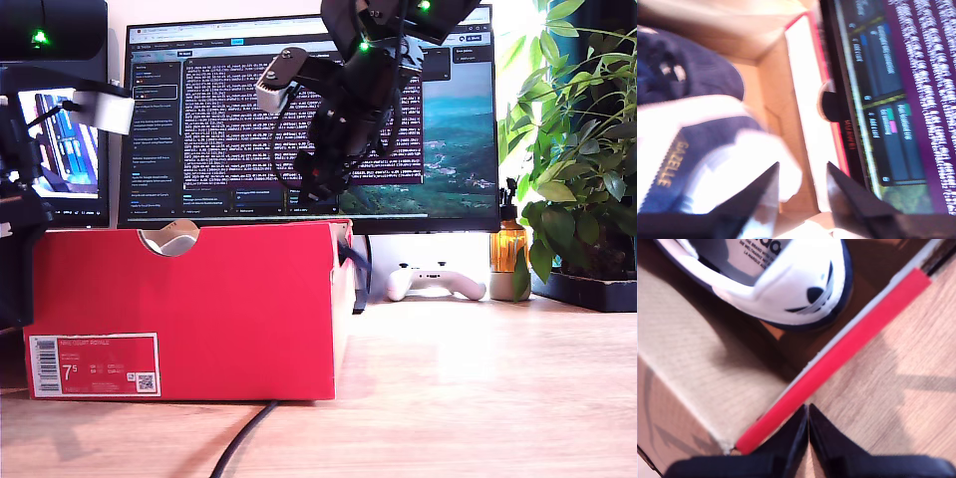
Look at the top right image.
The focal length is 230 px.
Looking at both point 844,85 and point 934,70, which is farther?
point 844,85

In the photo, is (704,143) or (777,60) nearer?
(704,143)

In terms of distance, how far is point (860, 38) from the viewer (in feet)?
0.794

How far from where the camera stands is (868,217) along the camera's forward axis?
0.074 meters

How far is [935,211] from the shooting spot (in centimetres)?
19.5

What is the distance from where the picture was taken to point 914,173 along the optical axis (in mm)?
206

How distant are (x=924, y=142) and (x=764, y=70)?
0.202 metres

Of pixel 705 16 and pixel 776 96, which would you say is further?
pixel 776 96

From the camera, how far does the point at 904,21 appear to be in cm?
21.4

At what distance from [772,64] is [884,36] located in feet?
0.434

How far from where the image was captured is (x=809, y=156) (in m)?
0.237

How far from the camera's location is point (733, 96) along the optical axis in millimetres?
226

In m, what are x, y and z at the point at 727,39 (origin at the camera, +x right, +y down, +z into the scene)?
(-0.073, -0.081, 0.229)

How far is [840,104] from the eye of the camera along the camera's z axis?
24.9cm

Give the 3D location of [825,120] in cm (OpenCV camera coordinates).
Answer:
(2.6, 0.1, 22.6)

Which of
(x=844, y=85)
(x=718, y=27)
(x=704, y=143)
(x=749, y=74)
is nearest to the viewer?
(x=704, y=143)

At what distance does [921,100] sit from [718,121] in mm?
175

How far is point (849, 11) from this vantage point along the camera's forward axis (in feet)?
0.826

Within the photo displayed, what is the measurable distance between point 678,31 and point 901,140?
227mm

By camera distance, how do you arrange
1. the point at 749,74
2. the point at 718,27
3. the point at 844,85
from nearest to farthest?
the point at 718,27 → the point at 844,85 → the point at 749,74

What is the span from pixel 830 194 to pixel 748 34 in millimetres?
182

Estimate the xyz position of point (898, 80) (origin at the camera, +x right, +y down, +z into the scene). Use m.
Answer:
(0.094, -0.037, 0.217)

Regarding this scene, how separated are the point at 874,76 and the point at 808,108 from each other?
7.5cm
